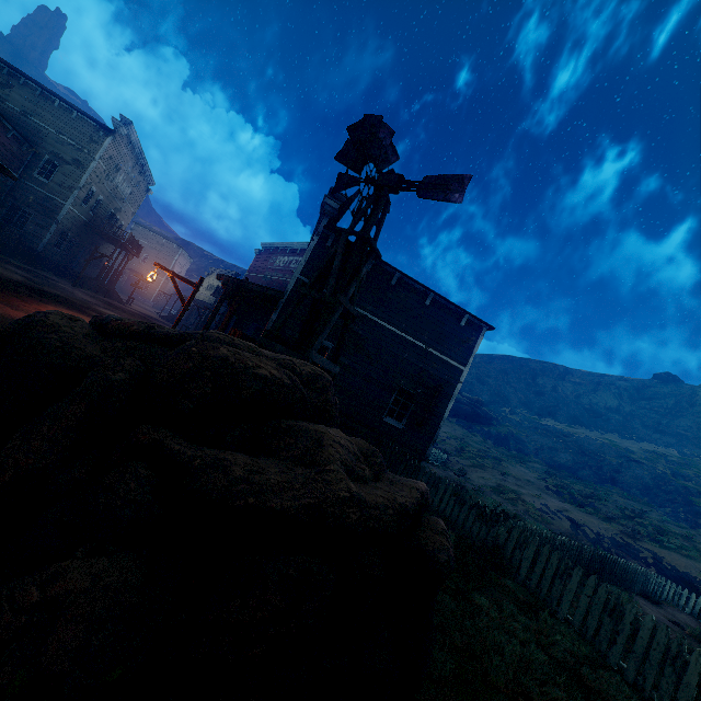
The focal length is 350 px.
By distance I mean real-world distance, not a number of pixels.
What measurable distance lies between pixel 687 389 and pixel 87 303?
273 ft

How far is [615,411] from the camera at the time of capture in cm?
5991

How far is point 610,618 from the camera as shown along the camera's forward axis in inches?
230

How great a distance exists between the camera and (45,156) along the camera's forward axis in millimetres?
24188

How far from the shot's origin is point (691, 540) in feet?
82.2

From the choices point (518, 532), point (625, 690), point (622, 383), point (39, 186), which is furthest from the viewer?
point (622, 383)

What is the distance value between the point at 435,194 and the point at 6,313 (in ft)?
35.2

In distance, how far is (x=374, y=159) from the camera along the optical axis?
8.80 m

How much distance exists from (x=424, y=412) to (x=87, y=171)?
1136 inches

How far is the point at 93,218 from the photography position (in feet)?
97.2

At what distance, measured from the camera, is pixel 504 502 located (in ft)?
80.1

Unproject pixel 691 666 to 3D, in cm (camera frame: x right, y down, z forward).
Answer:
(457, 424, 470)

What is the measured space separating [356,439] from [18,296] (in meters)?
13.9

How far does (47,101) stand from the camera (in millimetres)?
24031

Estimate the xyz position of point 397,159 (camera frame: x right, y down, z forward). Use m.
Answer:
(1.26, -5.16, 9.46)

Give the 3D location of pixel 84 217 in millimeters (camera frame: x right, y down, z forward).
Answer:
(-21266, -10655, 28062)

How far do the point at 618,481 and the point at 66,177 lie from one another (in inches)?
2286

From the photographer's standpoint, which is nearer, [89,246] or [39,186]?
[39,186]

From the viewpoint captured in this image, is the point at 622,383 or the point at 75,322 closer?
the point at 75,322

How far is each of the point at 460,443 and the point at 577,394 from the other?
3944 centimetres

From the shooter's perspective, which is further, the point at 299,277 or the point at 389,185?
the point at 299,277

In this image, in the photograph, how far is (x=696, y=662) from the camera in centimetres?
468

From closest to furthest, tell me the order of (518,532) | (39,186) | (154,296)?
1. (518,532)
2. (39,186)
3. (154,296)
